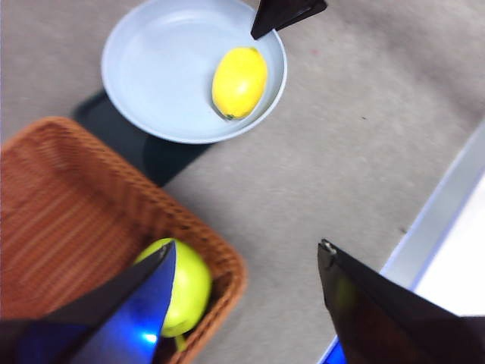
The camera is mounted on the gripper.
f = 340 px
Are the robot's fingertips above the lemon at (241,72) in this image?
no

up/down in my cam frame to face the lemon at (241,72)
up

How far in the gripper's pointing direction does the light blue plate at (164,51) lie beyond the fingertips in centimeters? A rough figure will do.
42

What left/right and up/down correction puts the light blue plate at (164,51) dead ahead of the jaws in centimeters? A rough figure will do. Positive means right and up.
(-12, 7)

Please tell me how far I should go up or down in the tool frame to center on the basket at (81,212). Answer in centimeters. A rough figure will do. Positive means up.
-10

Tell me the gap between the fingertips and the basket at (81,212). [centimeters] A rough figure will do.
32

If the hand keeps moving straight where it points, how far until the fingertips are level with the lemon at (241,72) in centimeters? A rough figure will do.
34

